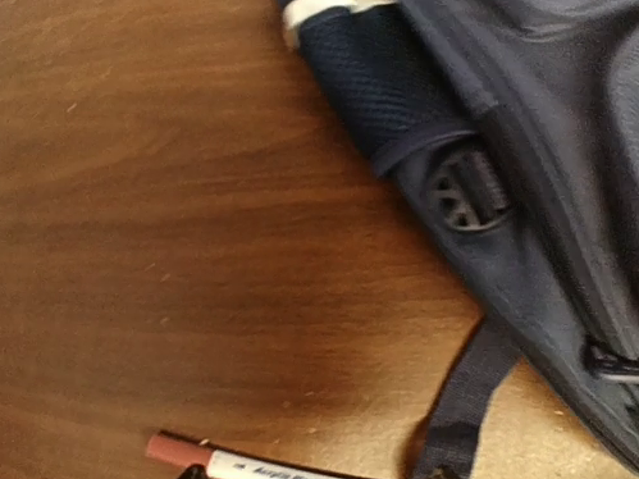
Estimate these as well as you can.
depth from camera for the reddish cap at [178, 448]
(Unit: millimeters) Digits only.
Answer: 179
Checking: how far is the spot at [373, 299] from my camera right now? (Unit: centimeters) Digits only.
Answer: 18.9
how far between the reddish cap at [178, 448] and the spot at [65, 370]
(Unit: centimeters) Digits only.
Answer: 7.2
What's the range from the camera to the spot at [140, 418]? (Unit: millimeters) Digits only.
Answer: 183
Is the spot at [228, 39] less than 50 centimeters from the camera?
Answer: yes
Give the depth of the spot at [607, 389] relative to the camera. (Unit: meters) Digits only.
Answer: 0.133
